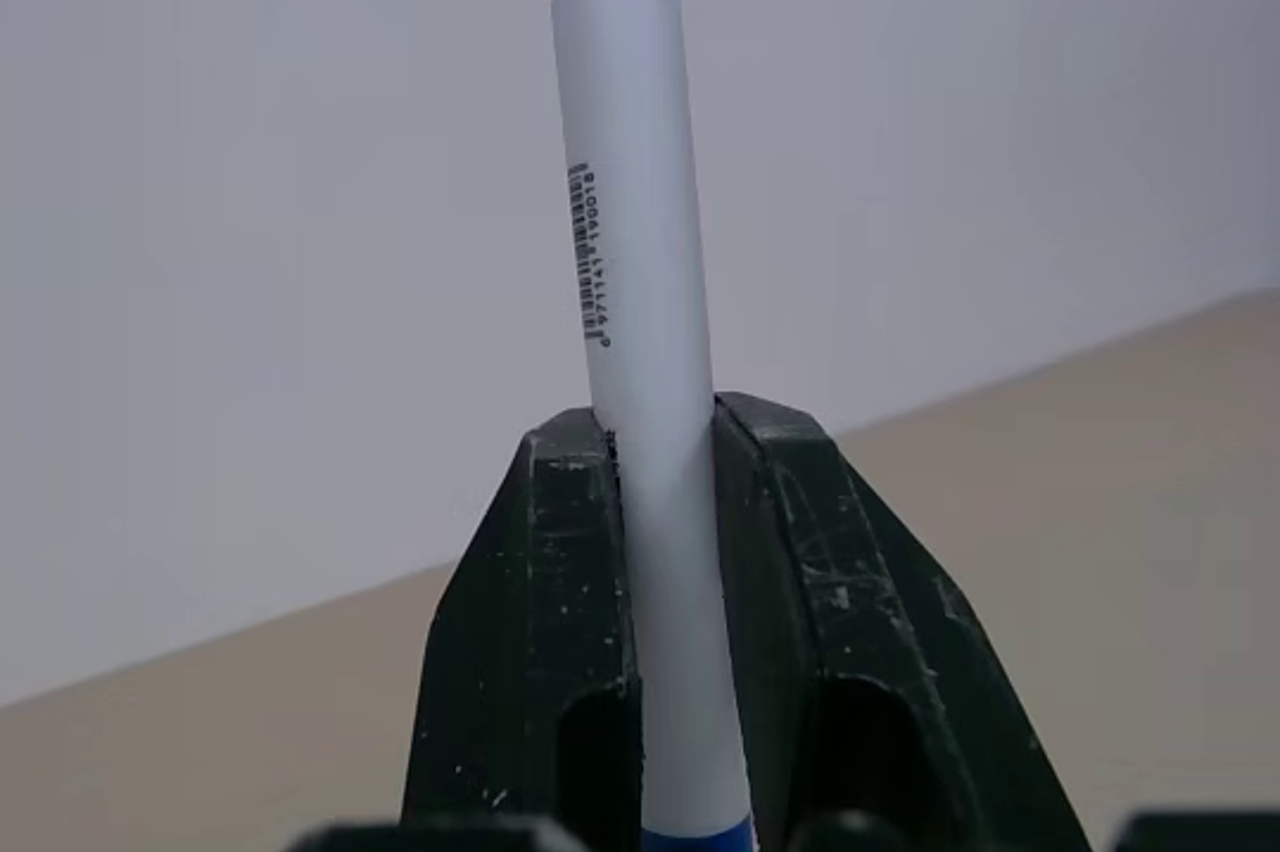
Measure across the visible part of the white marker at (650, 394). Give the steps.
Actual size: about 1.2 cm
Edges: (592, 400), (713, 389)
Size in pixels = sqrt((713 - 592)^2 + (400 - 389)^2) = 121 px
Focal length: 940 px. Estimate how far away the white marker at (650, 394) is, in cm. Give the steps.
Distance from the camera = focal length * actual size / size in pixels = 940 * 1.2 / 121 = 9.3 cm
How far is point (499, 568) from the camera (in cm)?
6.8
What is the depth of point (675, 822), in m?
0.092
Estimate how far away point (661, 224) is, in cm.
9.1
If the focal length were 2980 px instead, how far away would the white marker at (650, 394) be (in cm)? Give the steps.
Distance from the camera = focal length * actual size / size in pixels = 2980 * 1.2 / 121 = 29.6 cm
